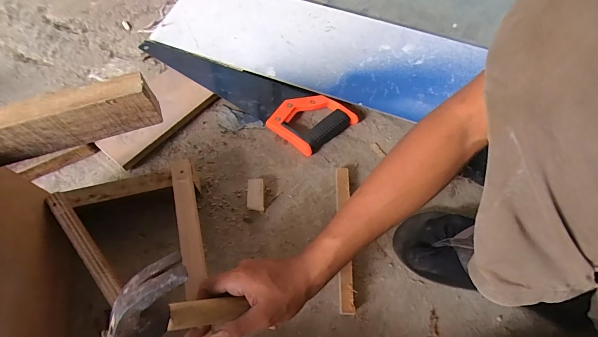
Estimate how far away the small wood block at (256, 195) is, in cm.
51.0
